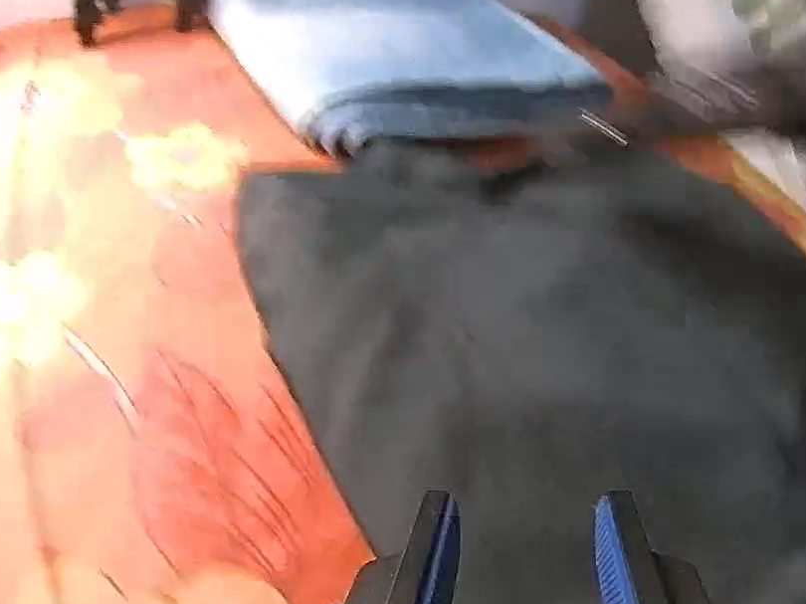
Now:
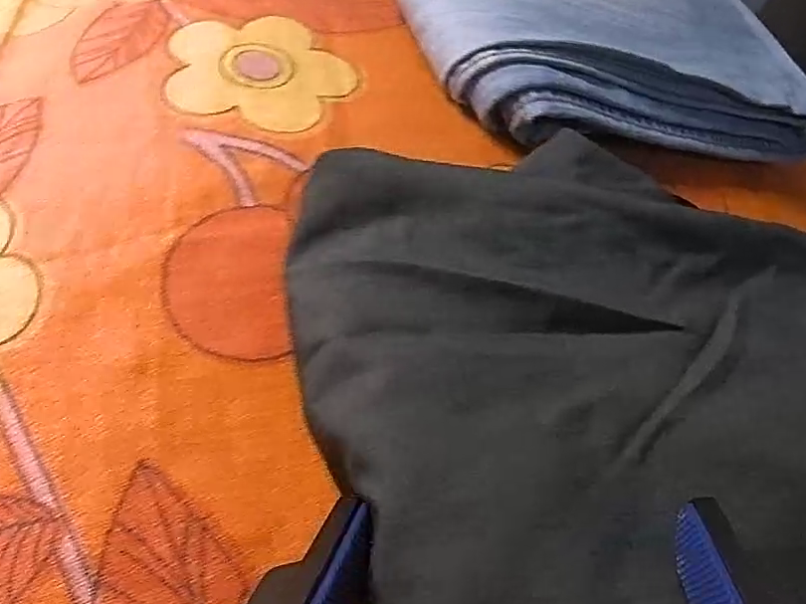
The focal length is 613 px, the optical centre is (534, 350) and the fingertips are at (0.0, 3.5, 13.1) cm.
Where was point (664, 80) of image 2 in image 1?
[453, 90]
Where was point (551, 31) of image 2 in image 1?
[361, 78]
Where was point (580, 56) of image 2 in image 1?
[384, 90]
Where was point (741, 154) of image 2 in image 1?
[533, 125]
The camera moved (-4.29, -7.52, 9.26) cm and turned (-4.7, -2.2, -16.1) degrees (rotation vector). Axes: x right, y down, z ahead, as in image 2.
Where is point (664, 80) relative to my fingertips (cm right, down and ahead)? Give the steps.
Same point in image 1: (453, 90)
Lens distortion: too large to triangulate
Depth ≈ 23.8 cm
Right of the camera ≈ 5.5 cm
Down from the camera ≈ -11.5 cm
Offset = (right, down, depth) - fingertips = (5.5, -11.5, 23.8) - (0.0, 3.5, 13.1) = (5.5, -15.0, 10.7) cm
Is that point where the fingertips would close? no
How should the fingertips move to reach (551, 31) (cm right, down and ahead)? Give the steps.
Same point in image 1: (361, 78)
Lens distortion: too large to triangulate
Depth ≈ 20.9 cm
Right of the camera ≈ 0.7 cm
Down from the camera ≈ -12.1 cm
Offset = (right, down, depth) - fingertips = (0.7, -12.1, 20.9) - (0.0, 3.5, 13.1) = (0.7, -15.6, 7.8) cm
Is that point where the fingertips would close? no
